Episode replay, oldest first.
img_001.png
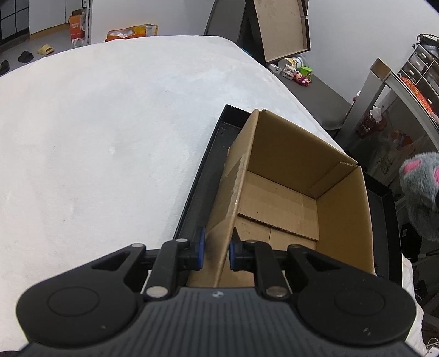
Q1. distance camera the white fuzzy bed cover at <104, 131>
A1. Around 0.252 meters.

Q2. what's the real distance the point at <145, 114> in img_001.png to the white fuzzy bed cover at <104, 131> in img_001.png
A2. Around 0.071 meters.

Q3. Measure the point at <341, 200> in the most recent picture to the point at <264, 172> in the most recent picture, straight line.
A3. Around 0.107 meters.

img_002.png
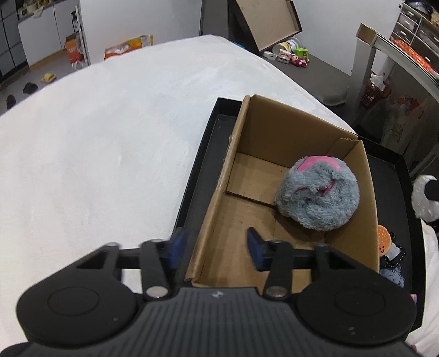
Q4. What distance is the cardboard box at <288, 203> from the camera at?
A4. Around 0.201 meters.

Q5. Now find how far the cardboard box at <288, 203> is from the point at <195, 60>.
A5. Around 0.443 meters.

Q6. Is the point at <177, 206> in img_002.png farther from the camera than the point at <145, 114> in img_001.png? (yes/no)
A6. No.

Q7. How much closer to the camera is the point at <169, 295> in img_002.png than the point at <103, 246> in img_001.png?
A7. 0.119 meters.

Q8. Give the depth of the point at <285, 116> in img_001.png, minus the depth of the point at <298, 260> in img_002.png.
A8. 0.308 meters.

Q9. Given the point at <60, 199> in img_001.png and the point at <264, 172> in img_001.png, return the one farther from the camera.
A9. The point at <264, 172> in img_001.png.

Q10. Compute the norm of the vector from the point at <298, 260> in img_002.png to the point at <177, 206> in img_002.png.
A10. Around 0.174 meters.

